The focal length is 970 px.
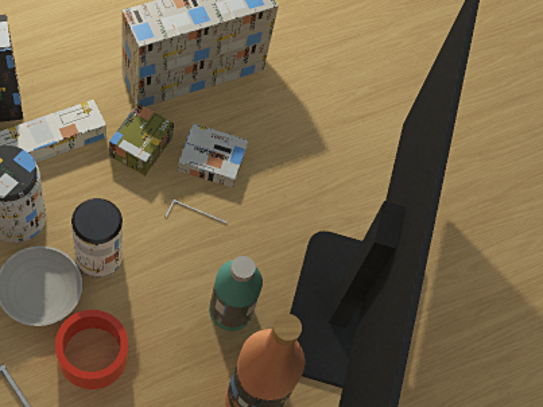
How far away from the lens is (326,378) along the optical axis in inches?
51.72

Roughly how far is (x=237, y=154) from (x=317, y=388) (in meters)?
0.359

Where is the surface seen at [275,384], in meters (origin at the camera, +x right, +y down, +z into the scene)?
(0.005, 0.206, 1.105)

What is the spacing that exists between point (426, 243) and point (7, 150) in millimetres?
586

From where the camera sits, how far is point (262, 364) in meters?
1.091

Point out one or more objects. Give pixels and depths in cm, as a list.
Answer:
- hex key (12, 386): 125.0 cm
- jar (11, 193): 122.9 cm

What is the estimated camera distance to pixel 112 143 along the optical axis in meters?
1.391

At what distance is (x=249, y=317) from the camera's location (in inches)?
51.86

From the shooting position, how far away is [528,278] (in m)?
1.435

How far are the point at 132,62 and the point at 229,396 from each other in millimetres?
500

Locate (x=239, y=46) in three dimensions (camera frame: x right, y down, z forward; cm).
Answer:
(-4.8, -23.1, 144.2)

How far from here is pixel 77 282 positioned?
1.314 m

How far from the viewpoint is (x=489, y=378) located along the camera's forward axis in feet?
4.453

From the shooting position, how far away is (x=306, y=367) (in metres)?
1.316

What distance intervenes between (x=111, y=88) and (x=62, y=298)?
0.351 m
